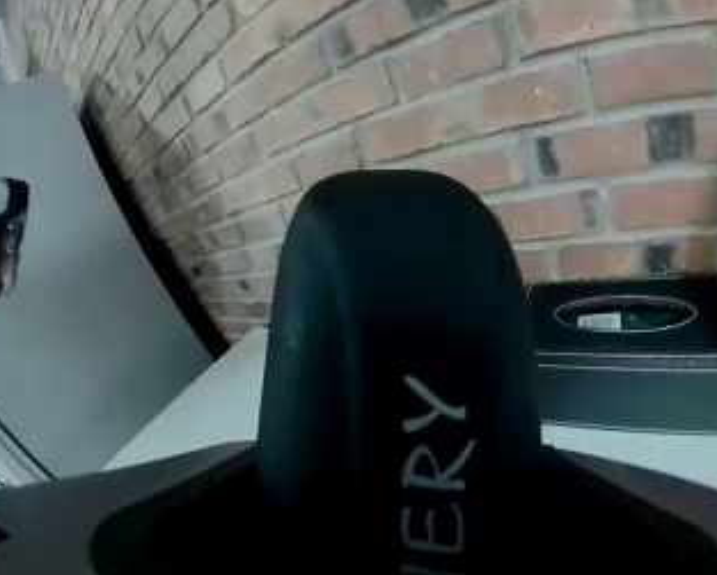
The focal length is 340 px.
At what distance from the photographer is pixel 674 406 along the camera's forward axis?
201mm

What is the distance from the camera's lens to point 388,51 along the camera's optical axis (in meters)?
0.310

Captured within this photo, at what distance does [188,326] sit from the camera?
889 millimetres

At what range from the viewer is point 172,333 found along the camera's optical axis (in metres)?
0.853

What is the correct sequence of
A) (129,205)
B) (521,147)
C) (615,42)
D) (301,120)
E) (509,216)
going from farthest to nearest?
(129,205)
(301,120)
(509,216)
(521,147)
(615,42)

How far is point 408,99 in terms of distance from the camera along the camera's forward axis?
0.328 m

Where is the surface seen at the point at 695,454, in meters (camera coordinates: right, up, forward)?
(0.276, -0.146, 0.192)

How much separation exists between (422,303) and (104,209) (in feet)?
3.004

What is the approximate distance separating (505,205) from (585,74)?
0.490 ft

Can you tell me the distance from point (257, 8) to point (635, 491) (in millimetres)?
533

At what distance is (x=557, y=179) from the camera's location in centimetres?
28.8

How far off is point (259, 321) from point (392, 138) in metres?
0.575

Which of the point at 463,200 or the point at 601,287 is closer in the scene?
the point at 463,200

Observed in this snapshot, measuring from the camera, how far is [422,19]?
273 mm

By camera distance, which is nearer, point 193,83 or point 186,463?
point 186,463

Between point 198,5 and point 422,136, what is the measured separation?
397 mm

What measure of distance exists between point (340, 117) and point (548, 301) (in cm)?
31.4

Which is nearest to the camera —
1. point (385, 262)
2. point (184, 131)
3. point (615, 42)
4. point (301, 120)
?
point (385, 262)

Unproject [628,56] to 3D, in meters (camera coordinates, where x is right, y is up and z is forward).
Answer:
(0.212, 0.190, 0.194)

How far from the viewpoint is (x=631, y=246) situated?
0.276 metres

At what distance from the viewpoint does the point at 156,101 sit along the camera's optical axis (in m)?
0.577

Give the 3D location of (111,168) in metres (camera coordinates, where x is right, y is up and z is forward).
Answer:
(-0.711, 0.329, 0.865)

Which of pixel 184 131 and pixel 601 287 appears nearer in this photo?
pixel 601 287
